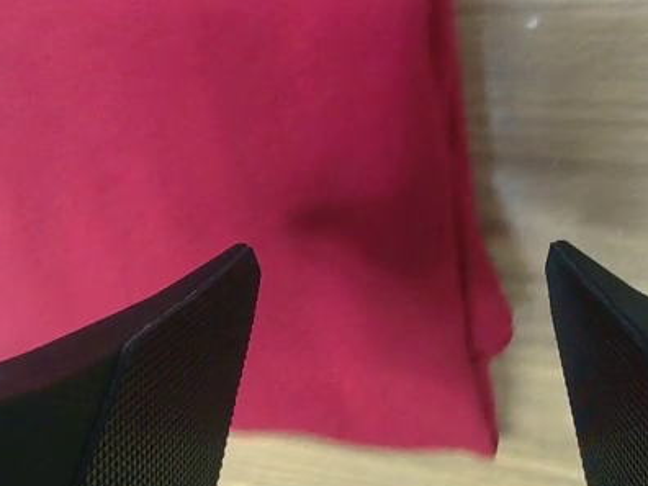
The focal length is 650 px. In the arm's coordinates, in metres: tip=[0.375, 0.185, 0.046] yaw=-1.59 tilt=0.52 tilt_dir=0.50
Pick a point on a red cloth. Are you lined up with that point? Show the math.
Red cloth: at (177, 40)
Going straight down, the gripper lands at: (426, 213)
Gap right in the image ~ -0.066 m
Gap up in the image ~ 0.043 m
Image right, in the arm's axes = (cos(yaw), sin(yaw)) = (cos(-1.59), sin(-1.59)) = (-0.019, -1.000)
Image up, in the arm's axes = (-sin(yaw), cos(yaw)) = (1.000, -0.019)
Move = gap right * image right + gap up * image up = -0.066 * (-0.019, -1.000) + 0.043 * (1.000, -0.019) = (0.044, 0.065) m
Goal = tip + move = (0.375, 0.185) + (0.044, 0.065) = (0.419, 0.250) m
Length of the move = sqrt(0.044**2 + 0.065**2) = 0.078 m
Lined up (within 0.02 m)? 0.078 >= 0.02, so no
